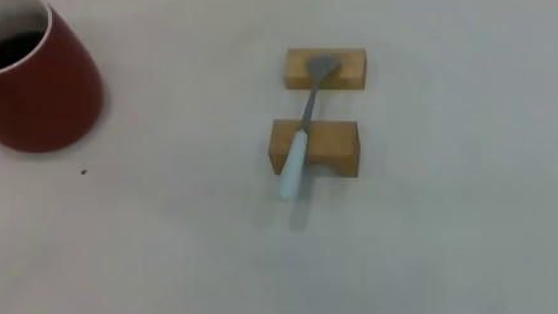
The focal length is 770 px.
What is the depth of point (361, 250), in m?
0.530
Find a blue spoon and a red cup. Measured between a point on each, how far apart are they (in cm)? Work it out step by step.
Blue spoon: at (301, 141), depth: about 52.5 cm
Red cup: at (41, 89), depth: about 53.0 cm
Gap in the image plane: about 18.1 cm
Depth gap = 53.0 - 52.5 = 0.5 cm
Distance = sqrt(gap in the image plane^2 + depth gap^2) = sqrt(18.1^2 + 0.5^2) = 18.1 cm
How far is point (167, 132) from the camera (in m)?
0.586
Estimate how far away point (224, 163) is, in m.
0.569
